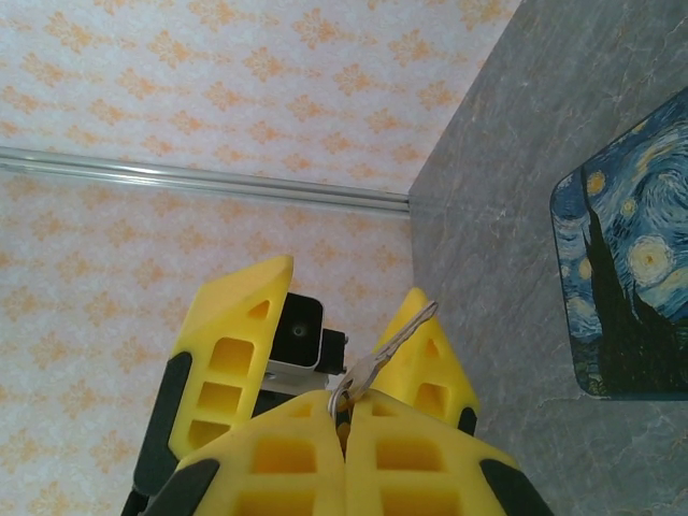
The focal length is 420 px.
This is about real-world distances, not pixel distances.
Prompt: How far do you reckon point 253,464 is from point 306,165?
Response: ~29.4 in

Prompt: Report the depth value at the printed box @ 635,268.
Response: ~7.8 in

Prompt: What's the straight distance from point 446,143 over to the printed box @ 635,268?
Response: ~19.0 in

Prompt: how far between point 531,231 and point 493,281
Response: ~3.2 in

